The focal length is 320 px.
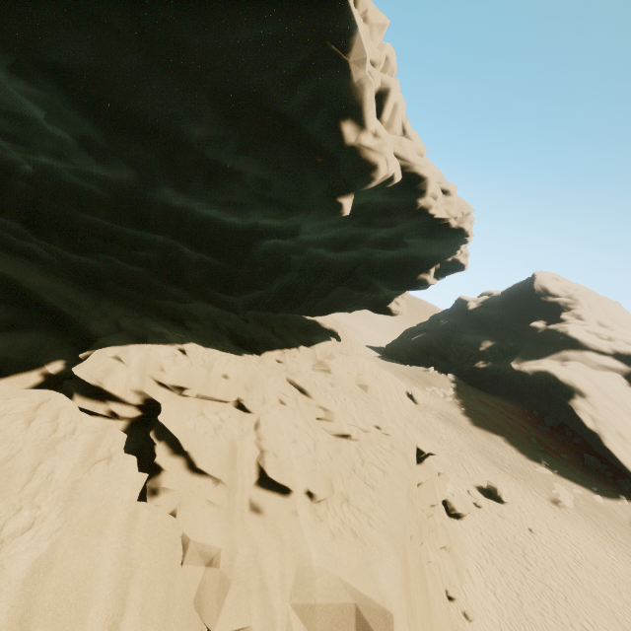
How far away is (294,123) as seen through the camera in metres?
5.74

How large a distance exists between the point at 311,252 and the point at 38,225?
8864mm

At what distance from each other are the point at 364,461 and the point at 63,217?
35.1 ft

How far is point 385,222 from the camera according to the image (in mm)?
11023

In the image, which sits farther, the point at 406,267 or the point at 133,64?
the point at 406,267

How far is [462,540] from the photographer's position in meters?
15.4

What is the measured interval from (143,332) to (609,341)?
158 ft

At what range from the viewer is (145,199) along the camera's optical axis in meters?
7.37

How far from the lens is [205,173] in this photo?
682 centimetres

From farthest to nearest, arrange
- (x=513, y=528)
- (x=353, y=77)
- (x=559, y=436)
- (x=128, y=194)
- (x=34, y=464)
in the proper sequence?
(x=559, y=436), (x=513, y=528), (x=128, y=194), (x=353, y=77), (x=34, y=464)

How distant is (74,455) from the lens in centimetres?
362

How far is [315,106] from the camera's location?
5551 millimetres

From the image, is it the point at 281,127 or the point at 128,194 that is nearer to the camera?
the point at 281,127

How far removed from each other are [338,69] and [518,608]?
19.4 meters

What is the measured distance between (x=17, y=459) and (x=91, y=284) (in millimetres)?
10383

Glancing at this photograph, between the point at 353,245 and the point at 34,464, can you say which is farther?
the point at 353,245

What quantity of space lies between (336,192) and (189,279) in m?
6.32

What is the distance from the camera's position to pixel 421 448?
11883mm

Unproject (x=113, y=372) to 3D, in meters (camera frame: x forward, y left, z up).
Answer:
(7.51, 4.80, -1.35)

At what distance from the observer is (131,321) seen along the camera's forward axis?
1052 centimetres

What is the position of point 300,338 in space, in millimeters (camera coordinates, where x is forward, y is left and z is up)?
(17219, 834, -1265)

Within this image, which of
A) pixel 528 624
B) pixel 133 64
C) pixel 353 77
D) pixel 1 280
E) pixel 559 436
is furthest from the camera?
pixel 559 436

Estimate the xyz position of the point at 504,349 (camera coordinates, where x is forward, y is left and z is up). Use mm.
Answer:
(42750, -25583, -4609)
